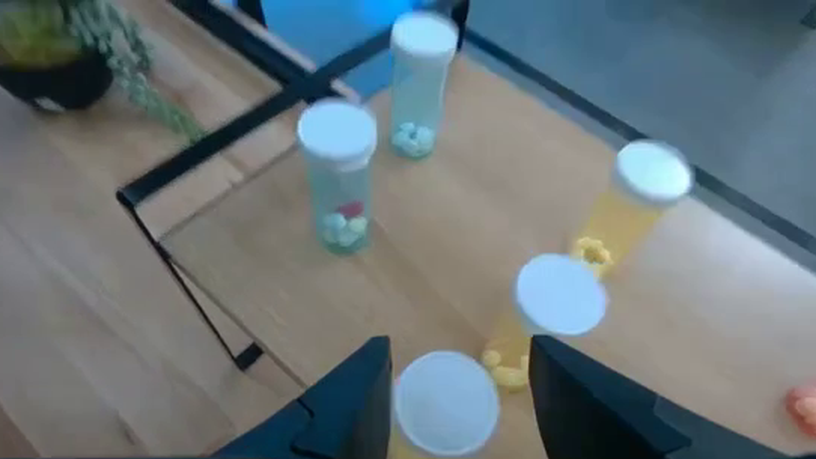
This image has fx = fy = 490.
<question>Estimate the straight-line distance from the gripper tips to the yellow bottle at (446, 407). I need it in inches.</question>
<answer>0.8</answer>
